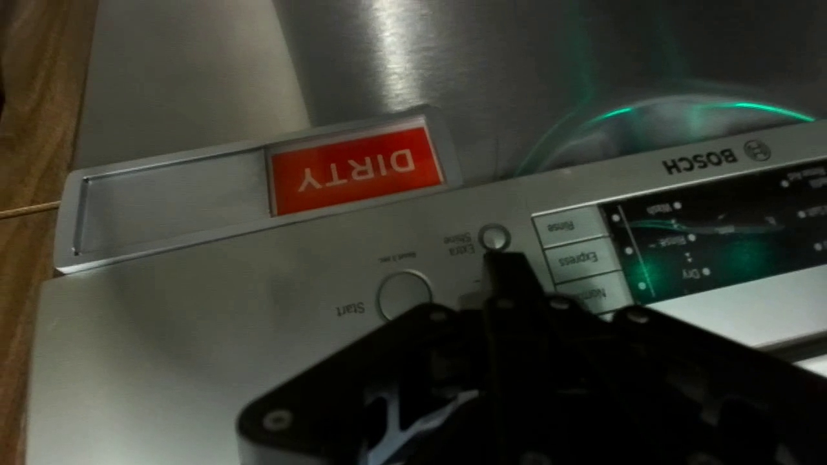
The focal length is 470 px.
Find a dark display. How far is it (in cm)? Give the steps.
Location: (707, 236)
Edges: (713, 182), (735, 283)
Size in the image = √((735 − 713)² + (283 − 182)²) = 103 px
Real size ≈ 4.5 cm
Distance = focal length × real size / size in the image = 470 × 4.5 / 103 = 20.5 cm
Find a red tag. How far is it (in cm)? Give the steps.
Location: (371, 166)
Edges: (273, 185), (435, 155)
Size in the image = √((435 − 273)² + (185 − 155)²) = 165 px
Real size ≈ 7.6 cm
Distance = focal length × real size / size in the image = 470 × 7.6 / 165 = 21.6 cm
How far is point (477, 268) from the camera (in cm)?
19.0
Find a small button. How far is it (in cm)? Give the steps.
Location: (584, 259)
Edges: (549, 267), (614, 252)
Size in the image = √((614 − 549)² + (267 − 252)²) = 67 px
Real size ≈ 2.8 cm
Distance = focal length × real size / size in the image = 470 × 2.8 / 67 = 19.6 cm
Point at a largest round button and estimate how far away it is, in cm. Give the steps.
Location: (403, 288)
Edges: (378, 302), (425, 281)
Size in the image = √((425 − 378)² + (302 − 281)²) = 51 px
Real size ≈ 2.1 cm
Distance = focal length × real size / size in the image = 470 × 2.1 / 51 = 19.4 cm
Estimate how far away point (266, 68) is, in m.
0.259
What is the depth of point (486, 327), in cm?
11.7
